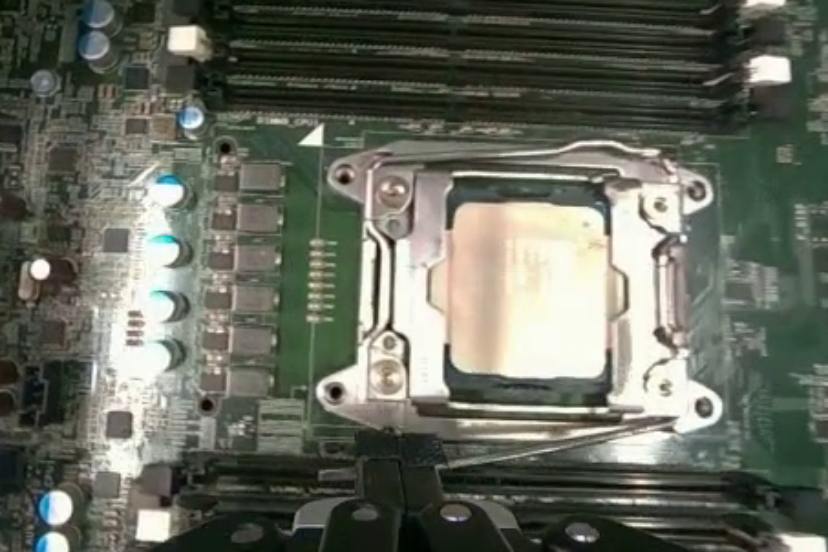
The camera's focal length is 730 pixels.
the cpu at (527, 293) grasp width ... 4.4 centimetres.
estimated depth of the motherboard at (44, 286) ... 18.8 centimetres.
